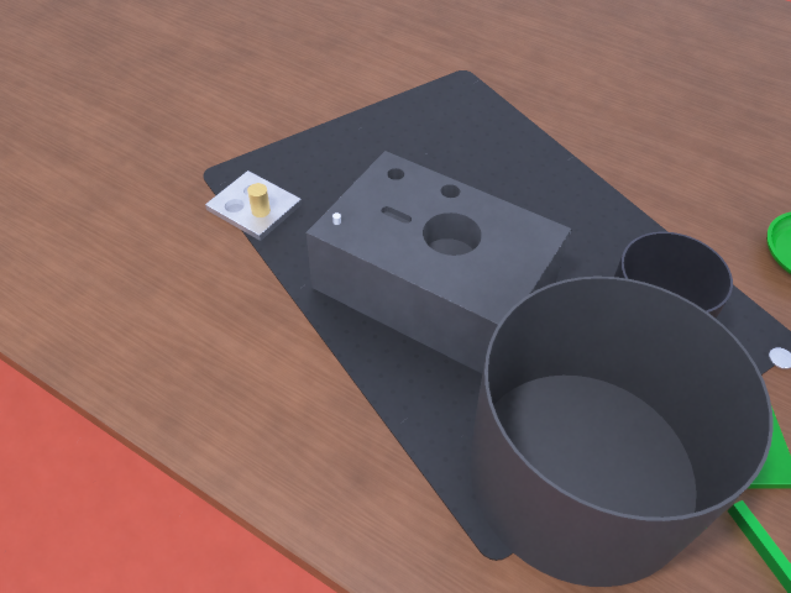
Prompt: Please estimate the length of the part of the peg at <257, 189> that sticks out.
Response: 30 millimetres

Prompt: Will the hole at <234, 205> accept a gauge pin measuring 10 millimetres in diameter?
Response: Yes

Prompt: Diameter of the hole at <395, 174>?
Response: 17 millimetres

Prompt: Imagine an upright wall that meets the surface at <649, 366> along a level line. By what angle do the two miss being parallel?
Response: 2°

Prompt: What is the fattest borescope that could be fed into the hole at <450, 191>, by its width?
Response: 19 millimetres

